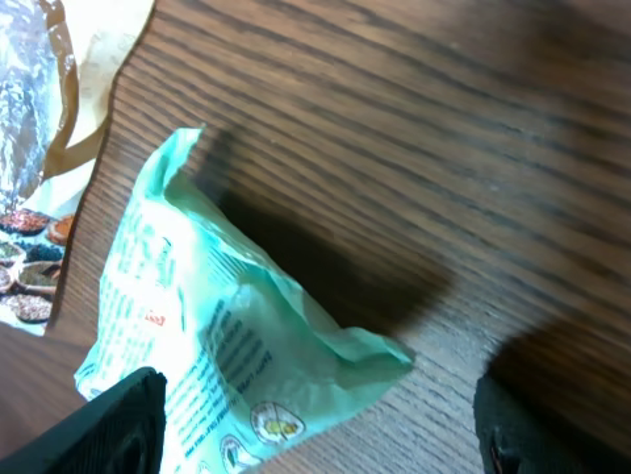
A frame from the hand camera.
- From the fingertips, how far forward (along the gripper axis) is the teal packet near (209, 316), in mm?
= 6
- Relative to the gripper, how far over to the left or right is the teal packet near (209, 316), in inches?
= 1.0 to the left
